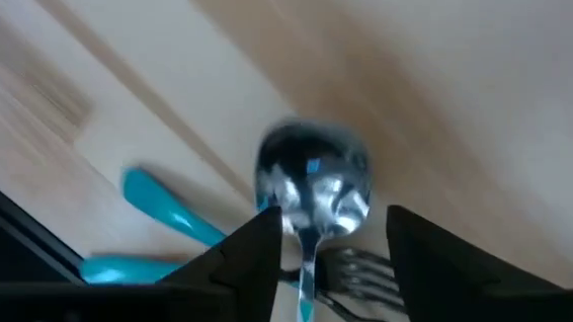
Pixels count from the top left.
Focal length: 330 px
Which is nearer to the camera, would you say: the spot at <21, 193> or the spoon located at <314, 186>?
the spoon located at <314, 186>
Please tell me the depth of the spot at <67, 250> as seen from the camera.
about 18.7 centimetres
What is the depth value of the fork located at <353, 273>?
about 13.8 centimetres
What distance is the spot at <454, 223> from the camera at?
about 12.1 centimetres
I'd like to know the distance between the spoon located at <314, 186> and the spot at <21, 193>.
about 16.3 centimetres
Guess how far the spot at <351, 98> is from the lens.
about 11.3 centimetres
